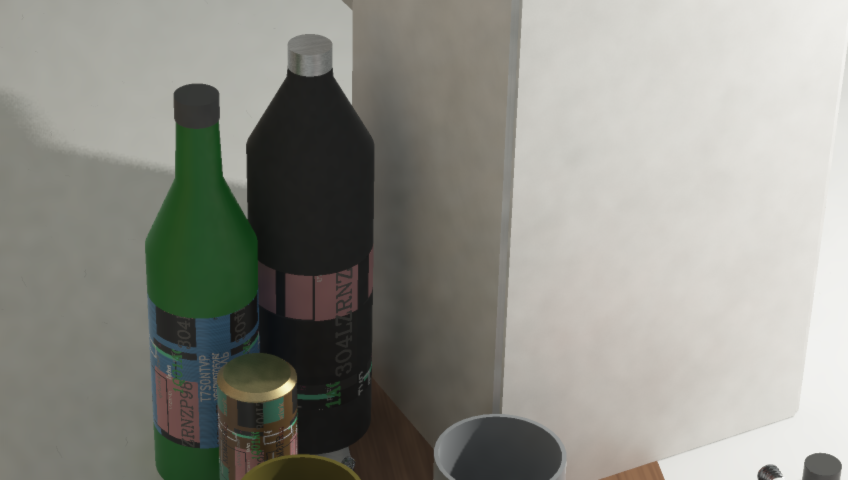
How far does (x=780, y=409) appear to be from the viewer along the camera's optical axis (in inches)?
70.03

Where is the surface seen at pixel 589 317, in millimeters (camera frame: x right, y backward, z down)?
(112, -1634, 53)

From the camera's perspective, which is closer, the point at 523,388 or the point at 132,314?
the point at 523,388

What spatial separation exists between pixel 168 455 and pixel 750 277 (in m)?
0.427

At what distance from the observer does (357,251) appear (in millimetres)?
1661

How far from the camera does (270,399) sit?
157.7 cm

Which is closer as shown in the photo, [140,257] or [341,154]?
[341,154]

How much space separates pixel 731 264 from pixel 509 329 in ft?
0.583

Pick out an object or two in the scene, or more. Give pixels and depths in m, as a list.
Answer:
- bottle [316,245]: 1.640 m

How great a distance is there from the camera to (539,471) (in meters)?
1.624

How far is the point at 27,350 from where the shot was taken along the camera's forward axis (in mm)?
1839

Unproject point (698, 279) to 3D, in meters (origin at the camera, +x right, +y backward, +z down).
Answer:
(0.190, -1.667, 0.027)

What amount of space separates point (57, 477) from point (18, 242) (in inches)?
12.28

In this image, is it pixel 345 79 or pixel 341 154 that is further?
pixel 345 79

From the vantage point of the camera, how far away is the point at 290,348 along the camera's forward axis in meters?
1.689

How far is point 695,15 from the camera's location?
154.3 centimetres

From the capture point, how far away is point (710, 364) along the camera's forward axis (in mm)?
1717

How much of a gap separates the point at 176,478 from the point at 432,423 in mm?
188
